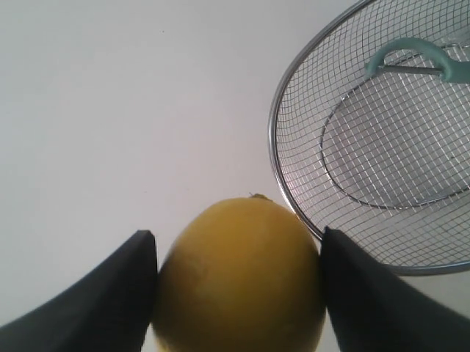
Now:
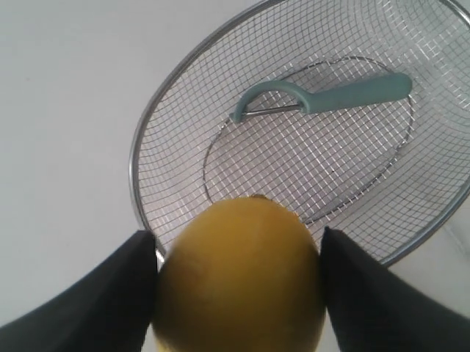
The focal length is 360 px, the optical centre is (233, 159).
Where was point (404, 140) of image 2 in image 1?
out of view
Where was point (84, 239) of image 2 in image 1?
[200, 187]
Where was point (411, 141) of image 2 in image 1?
out of view
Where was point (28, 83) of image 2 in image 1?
[162, 35]
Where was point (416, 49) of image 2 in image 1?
out of view
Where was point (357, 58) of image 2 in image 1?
out of view
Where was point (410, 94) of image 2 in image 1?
out of view
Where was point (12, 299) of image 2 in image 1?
[131, 231]
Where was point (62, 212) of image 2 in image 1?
[182, 159]
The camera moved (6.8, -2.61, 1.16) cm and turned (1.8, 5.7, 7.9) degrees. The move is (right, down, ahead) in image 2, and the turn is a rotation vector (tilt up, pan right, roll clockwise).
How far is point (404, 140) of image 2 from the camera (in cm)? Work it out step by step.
Same point in image 1: out of view, so can't triangulate
Estimated depth ≈ 32.9 cm
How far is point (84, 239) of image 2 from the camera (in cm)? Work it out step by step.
Same point in image 1: (200, 187)
Lens distortion: small
Corrected for the turn = (200, 187) rotated by (-1.8, -5.7, -7.9) degrees = (168, 206)
Shift in x = 168 − 84 = 84 px
Pixels from centre = 168 − 233 = -65 px
Depth = (focal length × move right − pixels from centre × move ahead) / shift = (360 × 6.8 − (-65) × 1.16) / 84 = (2448 − (-75.4)) / 84 = 2523.4 / 84 = 30.0 cm
